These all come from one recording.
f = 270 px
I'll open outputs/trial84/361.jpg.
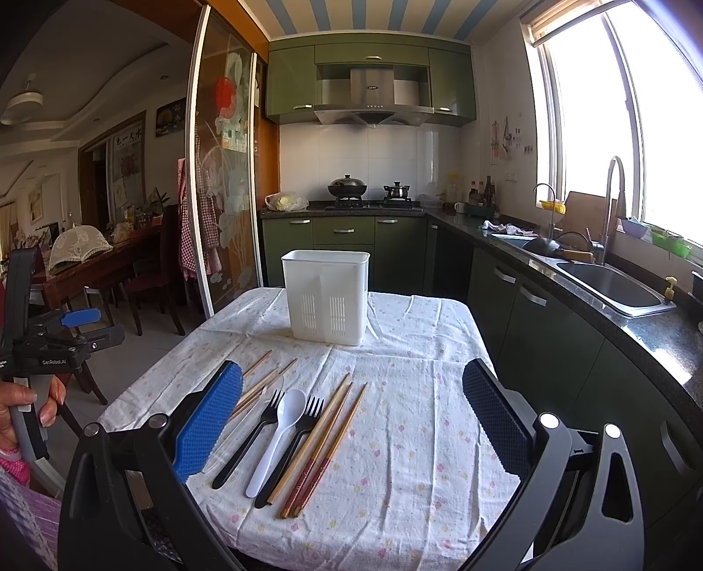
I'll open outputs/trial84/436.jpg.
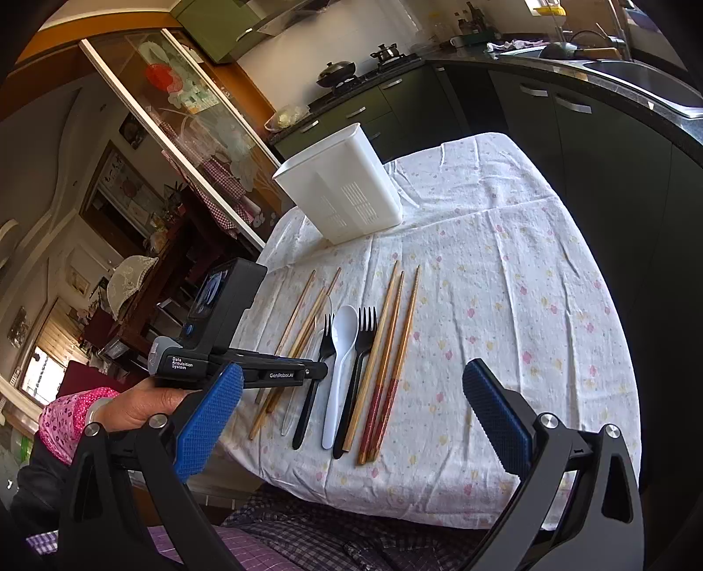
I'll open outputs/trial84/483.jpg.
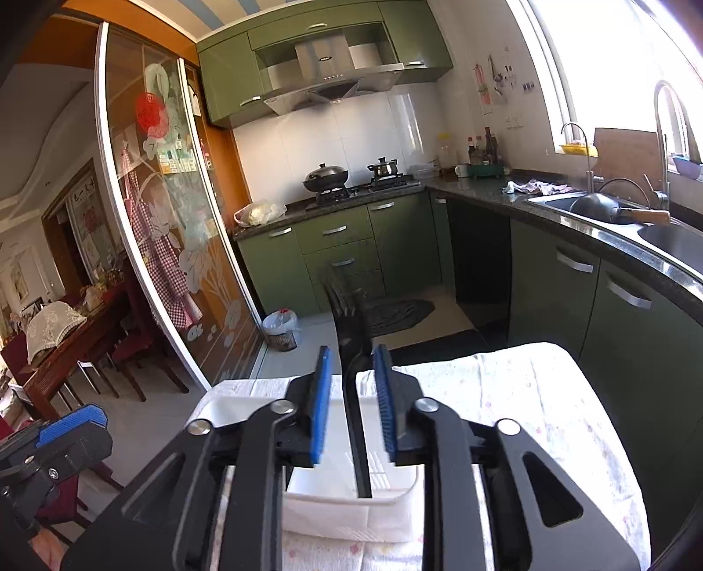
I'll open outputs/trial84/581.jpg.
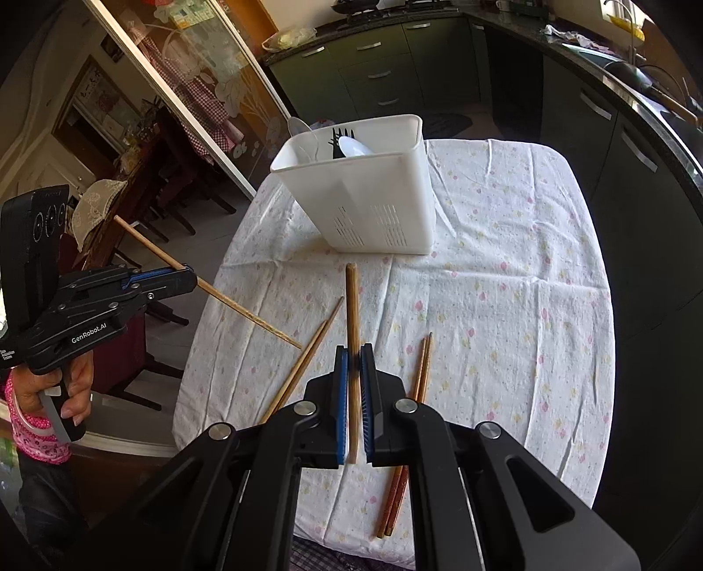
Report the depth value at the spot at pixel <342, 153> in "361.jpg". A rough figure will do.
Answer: 2269mm
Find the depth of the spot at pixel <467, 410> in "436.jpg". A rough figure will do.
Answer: 196mm
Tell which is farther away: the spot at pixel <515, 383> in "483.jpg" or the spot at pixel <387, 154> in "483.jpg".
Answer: the spot at pixel <387, 154> in "483.jpg"
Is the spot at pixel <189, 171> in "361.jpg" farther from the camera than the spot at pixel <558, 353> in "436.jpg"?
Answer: yes
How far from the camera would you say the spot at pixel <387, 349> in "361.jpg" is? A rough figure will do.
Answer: 461mm
